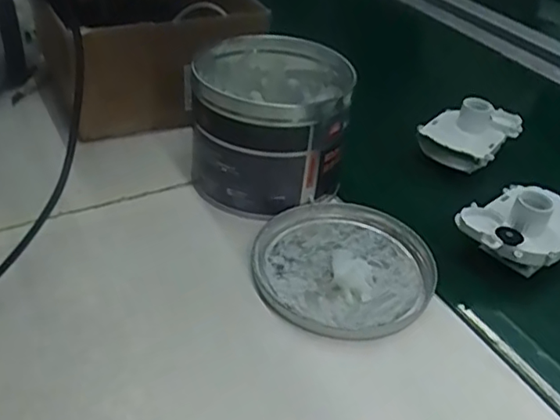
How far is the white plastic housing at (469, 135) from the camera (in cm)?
57.2
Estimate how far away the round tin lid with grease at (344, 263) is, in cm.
43.6
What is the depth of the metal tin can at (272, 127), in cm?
50.4
